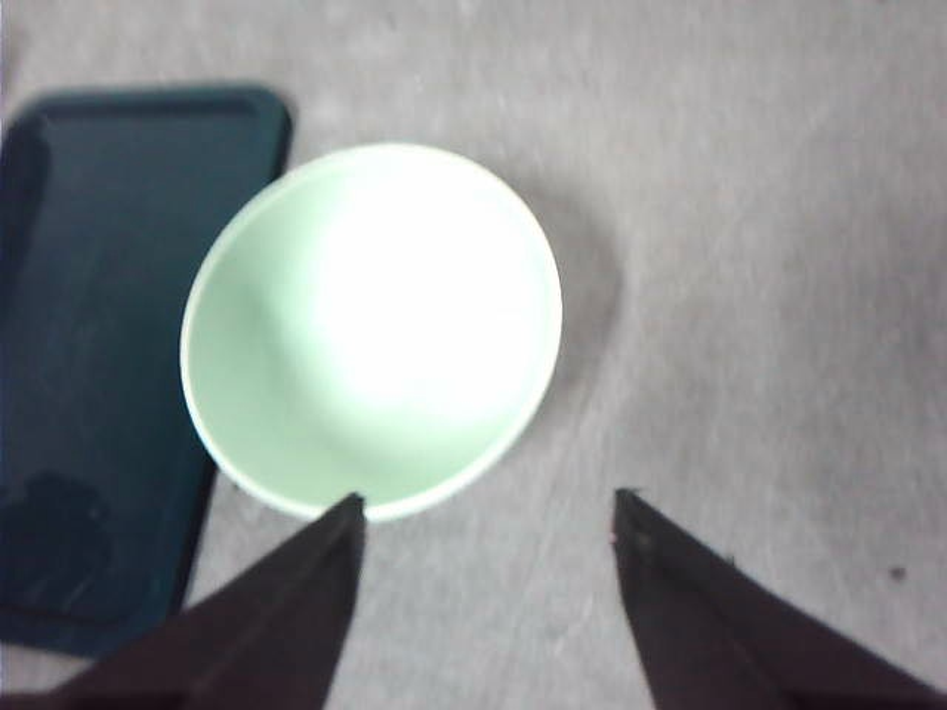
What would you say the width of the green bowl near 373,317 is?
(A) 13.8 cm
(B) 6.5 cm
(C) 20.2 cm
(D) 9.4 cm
(A)
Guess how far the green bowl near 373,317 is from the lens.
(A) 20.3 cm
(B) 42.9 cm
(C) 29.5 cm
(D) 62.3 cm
(C)
